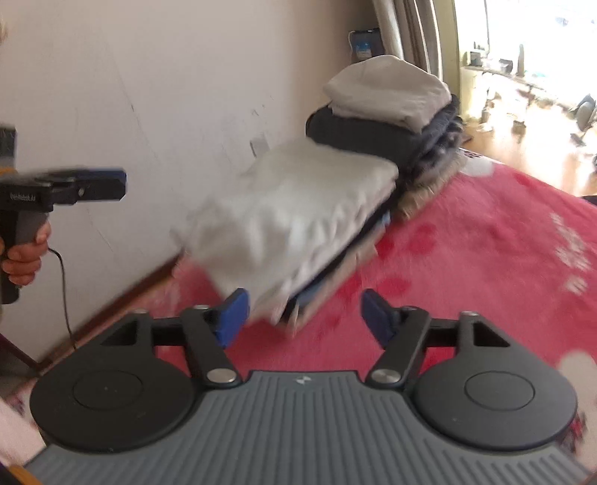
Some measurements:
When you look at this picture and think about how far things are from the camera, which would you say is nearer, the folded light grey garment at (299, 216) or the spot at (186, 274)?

the folded light grey garment at (299, 216)

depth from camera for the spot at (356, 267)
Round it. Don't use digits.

forty-four centimetres

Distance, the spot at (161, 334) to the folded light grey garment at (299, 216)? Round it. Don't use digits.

thirty centimetres

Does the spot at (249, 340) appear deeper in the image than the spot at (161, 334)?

yes

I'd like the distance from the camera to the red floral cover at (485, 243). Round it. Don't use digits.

forty-one centimetres

